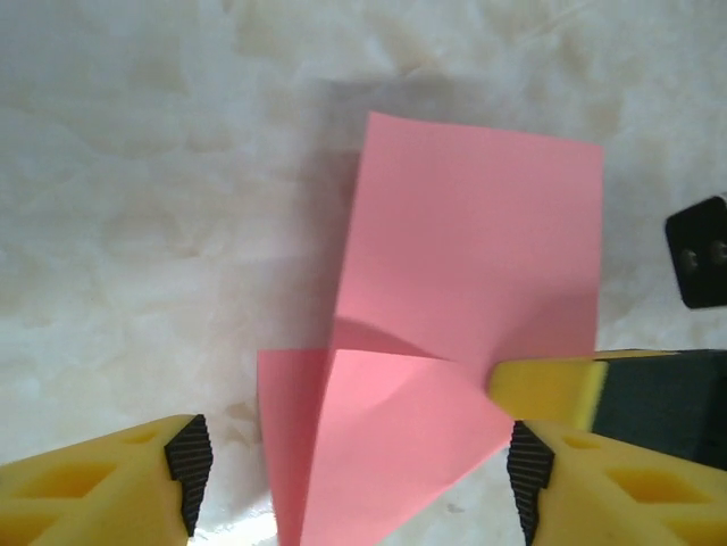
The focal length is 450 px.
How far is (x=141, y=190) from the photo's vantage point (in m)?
0.173

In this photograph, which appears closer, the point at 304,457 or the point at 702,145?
the point at 304,457

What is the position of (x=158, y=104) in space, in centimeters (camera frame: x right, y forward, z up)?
(-7.9, 17.7, 6.9)

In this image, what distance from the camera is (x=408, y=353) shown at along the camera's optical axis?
0.170m

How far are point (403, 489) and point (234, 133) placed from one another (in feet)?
0.529

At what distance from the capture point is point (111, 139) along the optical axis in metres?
0.168

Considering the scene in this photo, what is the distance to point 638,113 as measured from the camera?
0.378m

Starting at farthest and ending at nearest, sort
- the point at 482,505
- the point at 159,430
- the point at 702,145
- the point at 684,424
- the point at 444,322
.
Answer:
the point at 702,145, the point at 482,505, the point at 444,322, the point at 684,424, the point at 159,430

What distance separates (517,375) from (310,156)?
0.133 metres

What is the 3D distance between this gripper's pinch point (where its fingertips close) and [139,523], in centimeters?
4.3

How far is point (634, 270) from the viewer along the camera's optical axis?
36.5 cm

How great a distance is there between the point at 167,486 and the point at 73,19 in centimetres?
17.2

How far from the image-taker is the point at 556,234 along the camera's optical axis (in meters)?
0.181

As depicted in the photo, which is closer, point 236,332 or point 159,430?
point 159,430

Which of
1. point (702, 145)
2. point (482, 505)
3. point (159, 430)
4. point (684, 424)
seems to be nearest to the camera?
point (159, 430)

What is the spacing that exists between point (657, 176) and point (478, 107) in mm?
225

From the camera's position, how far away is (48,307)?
0.156 metres

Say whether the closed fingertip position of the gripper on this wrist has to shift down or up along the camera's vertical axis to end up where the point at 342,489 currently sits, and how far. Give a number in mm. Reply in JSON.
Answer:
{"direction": "down", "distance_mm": 46}

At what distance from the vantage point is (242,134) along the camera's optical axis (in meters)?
0.195

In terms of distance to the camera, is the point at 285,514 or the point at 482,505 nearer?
the point at 285,514

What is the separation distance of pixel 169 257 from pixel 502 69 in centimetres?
23.8

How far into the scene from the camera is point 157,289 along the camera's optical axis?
6.89 inches

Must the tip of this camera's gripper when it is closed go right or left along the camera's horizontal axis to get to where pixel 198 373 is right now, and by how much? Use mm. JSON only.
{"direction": "left", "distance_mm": 65}

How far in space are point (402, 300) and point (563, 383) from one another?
63mm

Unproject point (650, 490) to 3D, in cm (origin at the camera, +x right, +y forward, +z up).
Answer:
(4.8, 7.2, -3.5)

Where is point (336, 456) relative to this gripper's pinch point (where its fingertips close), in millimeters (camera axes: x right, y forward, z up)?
(-8, 73, -33)

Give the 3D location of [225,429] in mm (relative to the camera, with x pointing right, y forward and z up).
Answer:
(-55, 187, -64)
